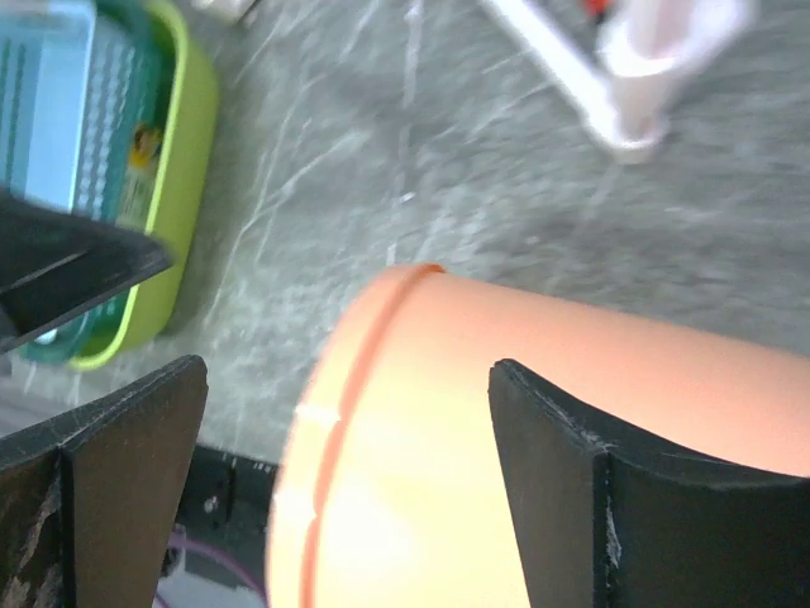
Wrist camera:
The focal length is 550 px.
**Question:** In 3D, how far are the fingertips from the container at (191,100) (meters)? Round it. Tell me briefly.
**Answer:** The fingertips are 0.43 metres from the container at (191,100).

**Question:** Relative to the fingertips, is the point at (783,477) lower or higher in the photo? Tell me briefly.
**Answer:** The point at (783,477) is lower in the photo.

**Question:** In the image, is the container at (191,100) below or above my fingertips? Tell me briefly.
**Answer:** In the image, the container at (191,100) is above the fingertips.

